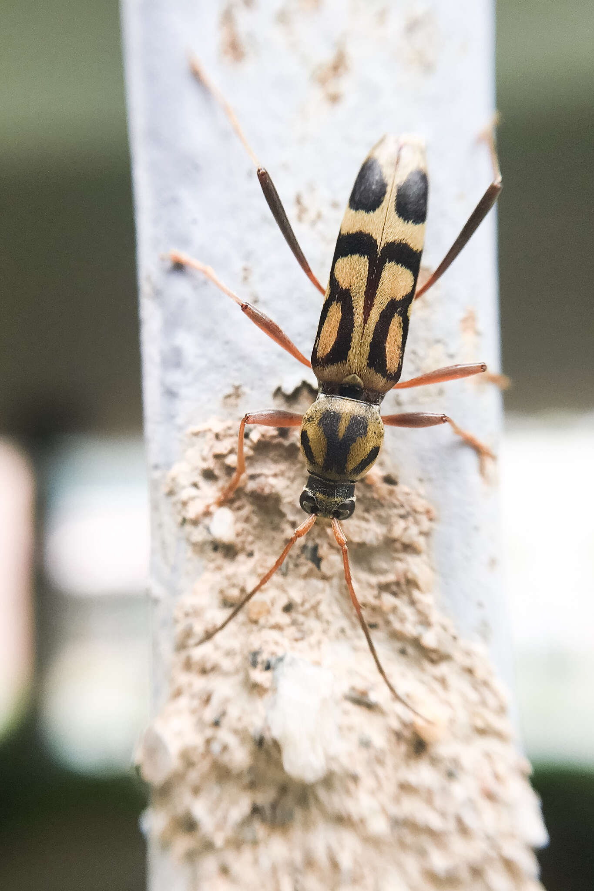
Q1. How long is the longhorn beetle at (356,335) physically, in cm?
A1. around 2.0 centimeters

